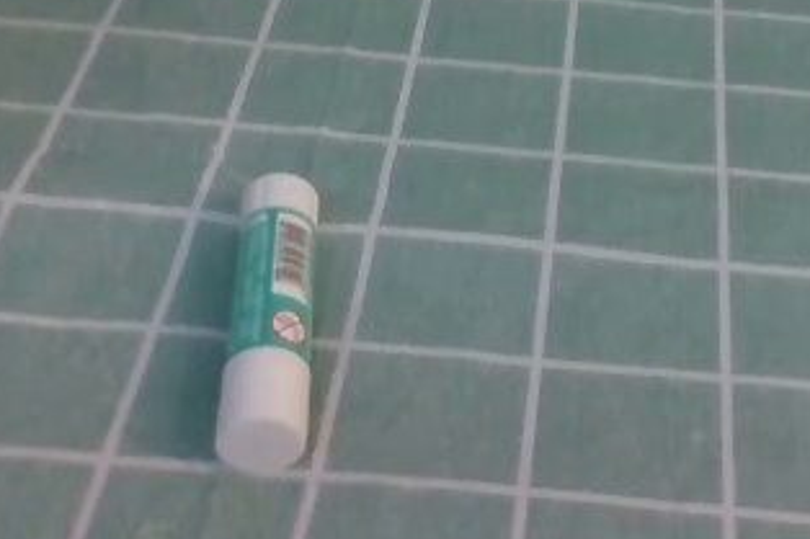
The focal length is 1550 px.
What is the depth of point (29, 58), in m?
0.472
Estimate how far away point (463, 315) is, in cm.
40.9
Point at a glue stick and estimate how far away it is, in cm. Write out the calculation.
Pixel: (269, 357)
Edges: (233, 321), (310, 326)
Size in the image = sqrt((310 - 233)^2 + (326 - 321)^2) = 77 px
Physical size ≈ 1.8 cm
Distance = focal length * physical size / size in the image = 1550 * 1.8 / 77 = 36.2 cm
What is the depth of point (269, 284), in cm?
38.4
